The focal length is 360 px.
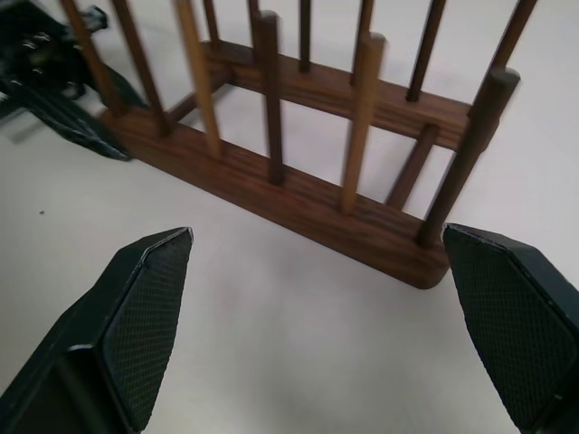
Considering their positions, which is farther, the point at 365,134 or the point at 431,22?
the point at 431,22

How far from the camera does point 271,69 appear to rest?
0.130 meters

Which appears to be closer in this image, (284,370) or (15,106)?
(284,370)

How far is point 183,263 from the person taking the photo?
9.6 centimetres

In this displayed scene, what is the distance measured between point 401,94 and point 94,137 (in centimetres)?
19.0

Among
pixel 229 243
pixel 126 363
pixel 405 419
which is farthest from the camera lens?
pixel 229 243

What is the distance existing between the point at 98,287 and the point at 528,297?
8.1cm

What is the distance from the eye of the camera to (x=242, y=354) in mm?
146

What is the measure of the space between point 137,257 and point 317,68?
21.8 centimetres

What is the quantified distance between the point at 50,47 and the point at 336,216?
0.684 ft

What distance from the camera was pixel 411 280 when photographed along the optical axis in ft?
0.522

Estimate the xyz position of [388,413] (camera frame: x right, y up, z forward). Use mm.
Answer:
(38, -71, 128)

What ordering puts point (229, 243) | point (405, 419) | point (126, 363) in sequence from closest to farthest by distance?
point (126, 363), point (405, 419), point (229, 243)

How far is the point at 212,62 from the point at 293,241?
161mm

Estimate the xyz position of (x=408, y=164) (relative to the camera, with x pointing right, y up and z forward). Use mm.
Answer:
(70, 30, 201)

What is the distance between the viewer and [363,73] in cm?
11.8

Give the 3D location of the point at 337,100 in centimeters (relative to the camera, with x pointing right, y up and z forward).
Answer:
(3.6, 7.7, 23.7)

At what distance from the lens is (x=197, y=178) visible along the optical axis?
200 mm

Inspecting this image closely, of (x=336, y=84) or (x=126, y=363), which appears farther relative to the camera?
(x=336, y=84)

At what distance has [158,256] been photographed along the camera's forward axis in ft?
0.259

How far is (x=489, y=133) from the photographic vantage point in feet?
0.354

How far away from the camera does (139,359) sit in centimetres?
6.8

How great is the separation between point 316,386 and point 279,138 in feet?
0.336
